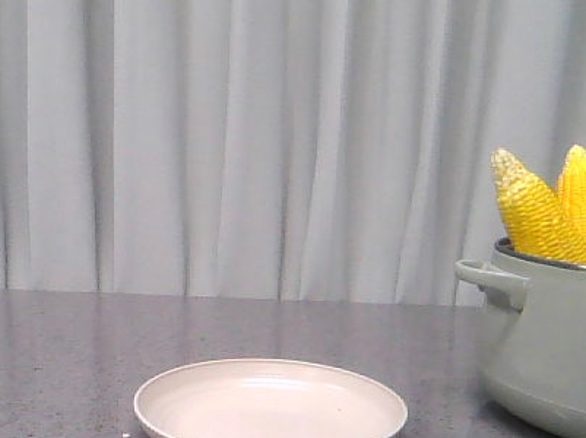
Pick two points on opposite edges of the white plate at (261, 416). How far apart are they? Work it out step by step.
True size ≈ 18.8 cm
Endpoints: (138, 416), (406, 416)
Size in pixels = 406 - 138 = 268 px
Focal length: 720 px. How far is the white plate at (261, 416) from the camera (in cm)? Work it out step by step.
Distance = focal length · true size / size in pixels = 720 · 18.8 / 268 = 50.5 cm
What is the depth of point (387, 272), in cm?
99.0
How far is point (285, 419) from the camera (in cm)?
54.1
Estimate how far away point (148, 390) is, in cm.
53.8
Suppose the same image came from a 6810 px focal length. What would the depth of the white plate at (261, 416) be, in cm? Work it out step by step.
Distance = focal length · true size / size in pixels = 6810 · 18.8 / 268 = 477.7 cm
